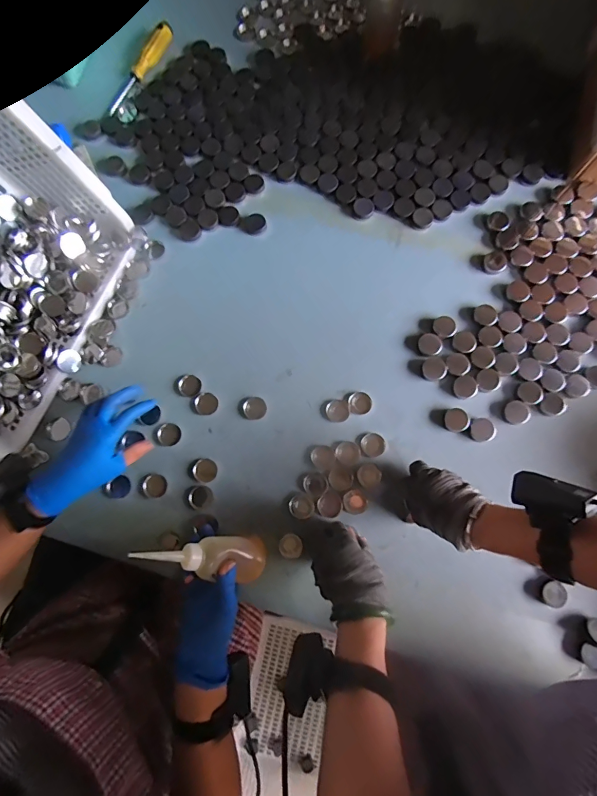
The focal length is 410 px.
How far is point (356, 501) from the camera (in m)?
0.565
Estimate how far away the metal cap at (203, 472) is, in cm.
58.3
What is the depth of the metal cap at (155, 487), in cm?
58.1
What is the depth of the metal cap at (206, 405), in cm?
60.1
